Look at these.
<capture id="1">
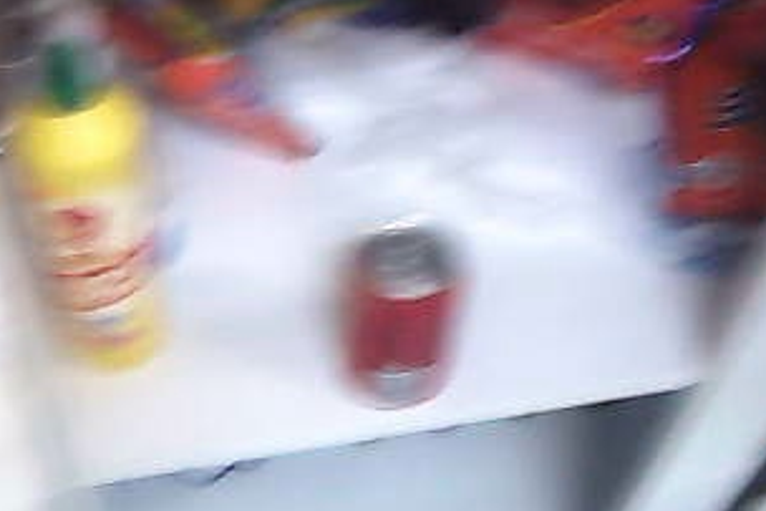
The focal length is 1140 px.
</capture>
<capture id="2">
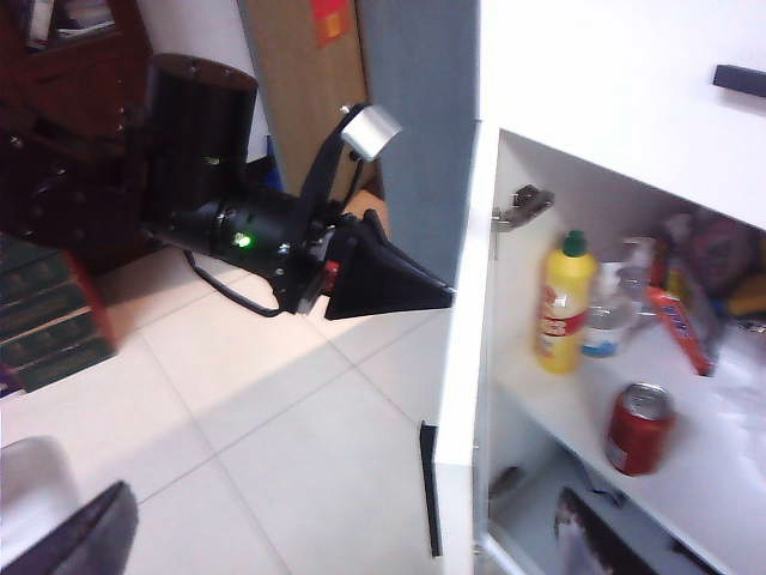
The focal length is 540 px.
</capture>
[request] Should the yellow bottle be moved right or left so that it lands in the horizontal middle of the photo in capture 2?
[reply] left
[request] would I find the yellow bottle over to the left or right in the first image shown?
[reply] left
